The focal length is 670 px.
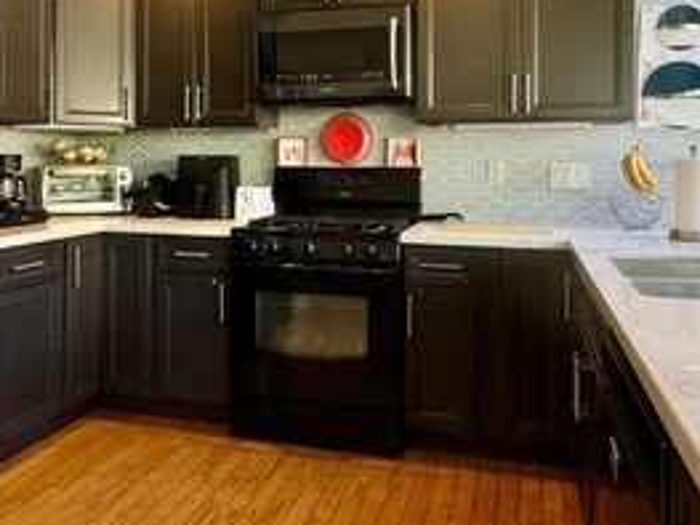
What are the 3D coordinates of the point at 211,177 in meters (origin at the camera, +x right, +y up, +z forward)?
(-0.69, 0.45, 3.25)

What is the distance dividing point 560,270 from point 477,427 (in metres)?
0.71

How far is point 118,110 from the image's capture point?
10.6 ft

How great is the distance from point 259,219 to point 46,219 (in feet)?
3.24

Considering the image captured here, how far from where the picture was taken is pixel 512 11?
281cm

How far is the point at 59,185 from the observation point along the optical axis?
127 inches

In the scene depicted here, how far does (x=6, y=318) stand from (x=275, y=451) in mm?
1199

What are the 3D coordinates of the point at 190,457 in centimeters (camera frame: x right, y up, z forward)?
(-66, -75, 285)

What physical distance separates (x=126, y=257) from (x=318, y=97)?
3.79 feet

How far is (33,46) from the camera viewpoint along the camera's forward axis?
290 centimetres

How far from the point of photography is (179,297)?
3.06m

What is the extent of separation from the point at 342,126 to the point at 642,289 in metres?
1.73

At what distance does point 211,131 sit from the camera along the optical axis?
3.45m

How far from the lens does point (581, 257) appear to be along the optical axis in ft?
7.20

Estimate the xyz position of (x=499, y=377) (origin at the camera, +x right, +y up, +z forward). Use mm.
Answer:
(574, -414, 2771)

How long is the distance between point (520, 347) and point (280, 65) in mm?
1621

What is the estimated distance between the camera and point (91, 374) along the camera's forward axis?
3.15 metres

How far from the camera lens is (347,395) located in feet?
9.39
